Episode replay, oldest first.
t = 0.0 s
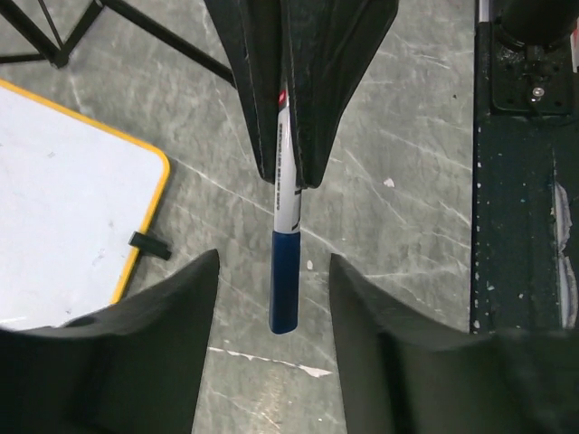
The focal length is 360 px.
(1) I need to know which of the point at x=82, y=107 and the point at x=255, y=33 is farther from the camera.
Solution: the point at x=82, y=107
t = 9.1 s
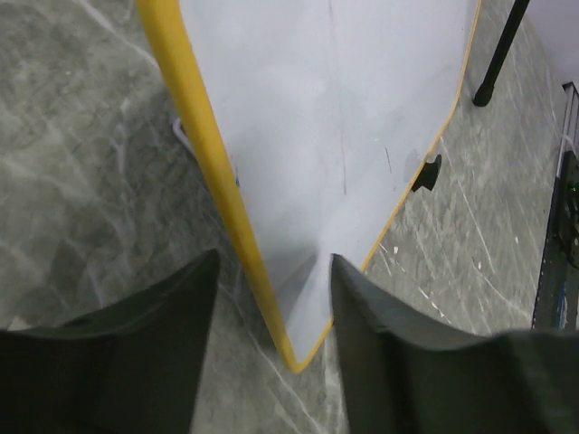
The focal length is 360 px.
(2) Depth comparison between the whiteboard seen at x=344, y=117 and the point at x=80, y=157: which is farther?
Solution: the point at x=80, y=157
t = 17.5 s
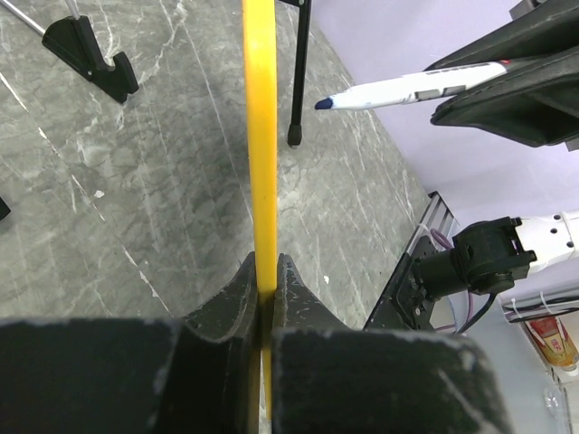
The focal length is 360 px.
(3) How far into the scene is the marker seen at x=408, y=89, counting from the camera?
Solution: ~11.9 cm
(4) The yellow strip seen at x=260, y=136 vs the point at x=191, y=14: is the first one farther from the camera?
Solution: nope
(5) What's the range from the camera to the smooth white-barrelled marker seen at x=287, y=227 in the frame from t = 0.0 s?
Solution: ~12.9 cm
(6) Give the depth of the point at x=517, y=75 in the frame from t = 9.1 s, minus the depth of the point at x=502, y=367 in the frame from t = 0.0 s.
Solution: 50.4 cm
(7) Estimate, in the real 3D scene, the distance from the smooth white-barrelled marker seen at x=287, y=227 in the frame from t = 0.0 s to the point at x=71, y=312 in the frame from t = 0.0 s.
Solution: ~25.1 cm
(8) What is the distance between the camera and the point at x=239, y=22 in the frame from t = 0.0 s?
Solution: ~10.3 cm
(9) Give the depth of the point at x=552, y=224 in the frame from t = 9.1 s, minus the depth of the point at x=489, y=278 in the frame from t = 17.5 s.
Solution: 8.7 cm
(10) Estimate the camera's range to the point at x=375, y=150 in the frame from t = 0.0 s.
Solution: ~34.3 cm
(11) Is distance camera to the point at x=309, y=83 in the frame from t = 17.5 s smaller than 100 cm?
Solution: yep
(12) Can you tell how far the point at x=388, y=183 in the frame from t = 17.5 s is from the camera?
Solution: ~62.0 cm
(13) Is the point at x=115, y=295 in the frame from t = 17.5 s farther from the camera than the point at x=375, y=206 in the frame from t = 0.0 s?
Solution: nope
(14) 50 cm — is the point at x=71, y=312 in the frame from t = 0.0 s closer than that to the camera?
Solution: yep
